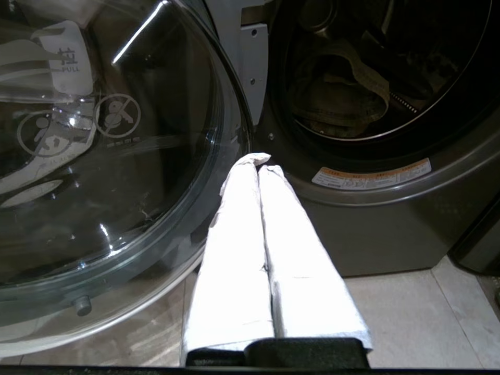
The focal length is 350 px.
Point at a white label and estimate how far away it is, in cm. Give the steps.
Position in the image: (333, 178)
Endpoints: (312, 181), (431, 171)
Size in pixels = sqrt((431 - 312)**2 + (181 - 171)**2) = 119 px
Real size ~ 23.9 cm
Distance = focal length * real size / size in pixels = 350 * 23.9 / 119 = 70.3 cm
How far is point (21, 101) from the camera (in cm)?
51.4
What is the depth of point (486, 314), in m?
0.851
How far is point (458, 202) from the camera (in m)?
0.738
